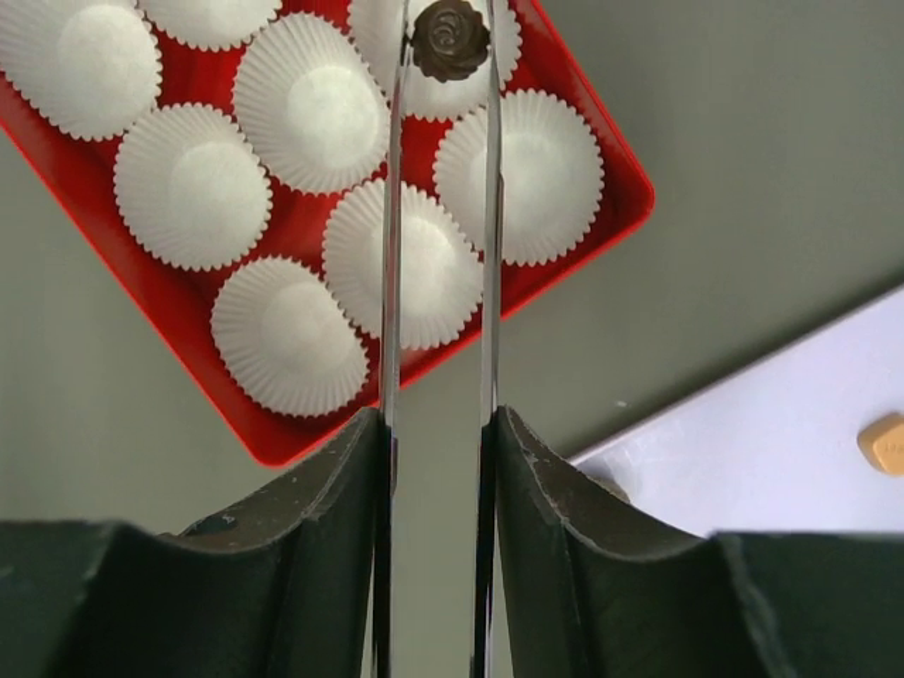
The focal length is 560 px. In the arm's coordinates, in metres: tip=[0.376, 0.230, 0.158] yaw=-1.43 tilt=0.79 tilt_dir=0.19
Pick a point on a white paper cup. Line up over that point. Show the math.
White paper cup: at (312, 112)
Going straight down, the gripper lands at: (452, 360)
Offset right in the image ~ -0.063 m
Offset up in the image ~ 0.115 m
Image right, in the arm's axes = (cos(yaw), sin(yaw)) = (cos(-1.43), sin(-1.43)) = (0.140, -0.990)
Image up, in the arm's axes = (-sin(yaw), cos(yaw)) = (0.990, 0.140)
Move = offset right * image right + offset up * image up = -0.063 * (0.140, -0.990) + 0.115 * (0.990, 0.140) = (0.105, 0.078) m
New position = tip + move = (0.376, 0.230) + (0.105, 0.078) = (0.481, 0.308) m
Distance to move = sqrt(0.105**2 + 0.078**2) = 0.131 m
Lined up to begin with (within 0.02 m)? 0.131 >= 0.02, so no
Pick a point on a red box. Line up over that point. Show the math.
Red box: at (174, 297)
Going straight down, the gripper lands at: (452, 360)
Offset right in the image ~ -0.126 m
Offset up in the image ~ 0.031 m
Image right, in the arm's axes = (cos(yaw), sin(yaw)) = (cos(-1.43), sin(-1.43)) = (0.140, -0.990)
Image up, in the arm's axes = (-sin(yaw), cos(yaw)) = (0.990, 0.140)
Move = offset right * image right + offset up * image up = -0.126 * (0.140, -0.990) + 0.031 * (0.990, 0.140) = (0.013, 0.129) m
New position = tip + move = (0.376, 0.230) + (0.013, 0.129) = (0.389, 0.359) m
Distance to move = sqrt(0.013**2 + 0.129**2) = 0.130 m
Lined up to begin with (within 0.02 m)? 0.130 >= 0.02, so no
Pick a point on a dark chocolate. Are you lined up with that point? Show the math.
Dark chocolate: at (449, 41)
Going straight down, the gripper lands at: (452, 360)
Offset right in the image ~ 0.002 m
Offset up in the image ~ 0.101 m
Image right, in the arm's axes = (cos(yaw), sin(yaw)) = (cos(-1.43), sin(-1.43)) = (0.140, -0.990)
Image up, in the arm's axes = (-sin(yaw), cos(yaw)) = (0.990, 0.140)
Move = offset right * image right + offset up * image up = 0.002 * (0.140, -0.990) + 0.101 * (0.990, 0.140) = (0.100, 0.012) m
New position = tip + move = (0.376, 0.230) + (0.100, 0.012) = (0.476, 0.242) m
Distance to move = sqrt(0.100**2 + 0.012**2) = 0.101 m
Lined up (within 0.02 m)? 0.101 >= 0.02, so no
